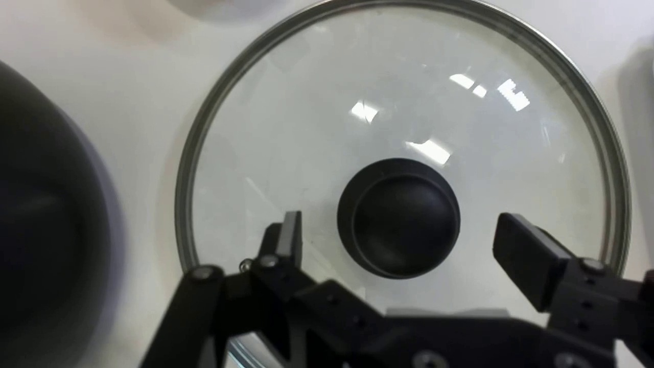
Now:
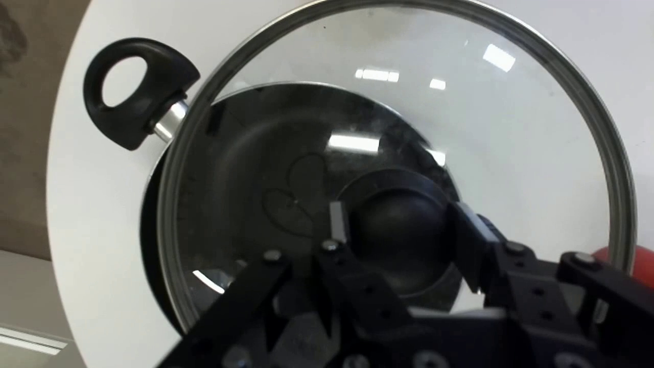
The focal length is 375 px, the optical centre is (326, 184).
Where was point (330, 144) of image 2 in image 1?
out of view
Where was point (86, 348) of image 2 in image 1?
out of view
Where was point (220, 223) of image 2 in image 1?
out of view
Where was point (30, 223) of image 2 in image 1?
out of view
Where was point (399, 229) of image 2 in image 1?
moved
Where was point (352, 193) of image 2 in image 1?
moved
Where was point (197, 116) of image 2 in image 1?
out of view
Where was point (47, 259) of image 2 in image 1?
out of view
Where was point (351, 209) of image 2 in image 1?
moved
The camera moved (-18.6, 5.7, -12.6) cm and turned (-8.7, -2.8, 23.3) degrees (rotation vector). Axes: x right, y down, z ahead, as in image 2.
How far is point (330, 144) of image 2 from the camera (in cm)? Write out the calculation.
Same point in image 1: out of view, so can't triangulate
Depth by eye: about 21.8 cm
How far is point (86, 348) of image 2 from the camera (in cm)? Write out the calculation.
Same point in image 1: out of view, so can't triangulate
Depth by eye: about 45.6 cm
